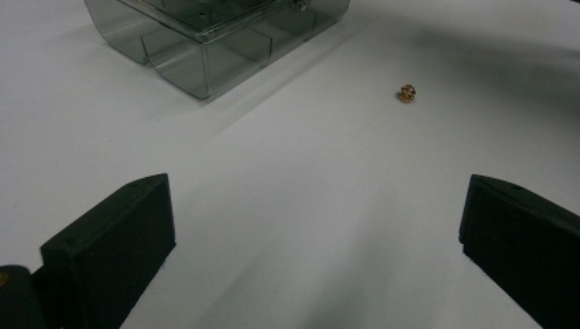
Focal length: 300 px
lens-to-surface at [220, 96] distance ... 20.4 cm.
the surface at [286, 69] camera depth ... 23.2 cm.
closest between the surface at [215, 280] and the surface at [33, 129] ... The surface at [215, 280].
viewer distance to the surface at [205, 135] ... 18.0 cm.
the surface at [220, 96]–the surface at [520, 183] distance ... 20.1 cm.
